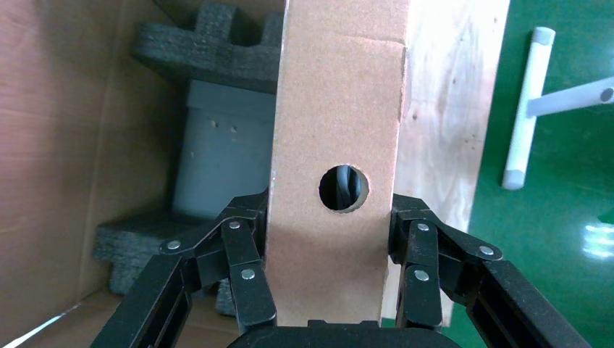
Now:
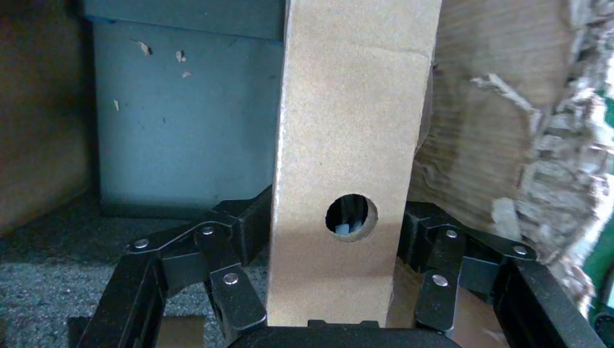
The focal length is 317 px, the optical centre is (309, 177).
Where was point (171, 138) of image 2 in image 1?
[220, 177]
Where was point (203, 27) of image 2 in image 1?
[248, 114]
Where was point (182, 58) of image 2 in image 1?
[234, 130]
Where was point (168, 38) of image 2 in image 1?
[227, 119]
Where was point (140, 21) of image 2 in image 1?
[213, 109]
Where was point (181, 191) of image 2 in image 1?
[221, 211]
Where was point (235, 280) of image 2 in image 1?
on the gripper
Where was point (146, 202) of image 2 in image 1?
[199, 216]
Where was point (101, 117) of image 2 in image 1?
[182, 161]
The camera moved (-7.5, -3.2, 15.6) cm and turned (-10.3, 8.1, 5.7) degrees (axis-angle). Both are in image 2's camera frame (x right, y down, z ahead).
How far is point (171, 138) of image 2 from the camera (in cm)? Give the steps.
Match in image 1: (220, 177)
Lens distortion: small
Corrected for the turn = (220, 177) rotated by (10.3, -8.1, -5.7) degrees = (165, 130)
Parallax in y = 130 − 138 = -8 px, too small to triangulate
Estimated depth ≈ 30.3 cm
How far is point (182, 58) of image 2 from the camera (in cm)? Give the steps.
Match in image 1: (234, 130)
Lens distortion: small
Corrected for the turn = (234, 130) rotated by (10.3, -8.1, -5.7) degrees = (172, 77)
Parallax in y = 77 − 58 = 19 px
Pixels from centre = 77 − 177 = -100 px
Depth = (focal length × move down − pixels from centre × move ahead) / parallax = (317 × (-3.2) − (-100) × 15.6) / 19 = (-1014.4 − (-1560)) / 19 = 545.6 / 19 = 28.7 cm
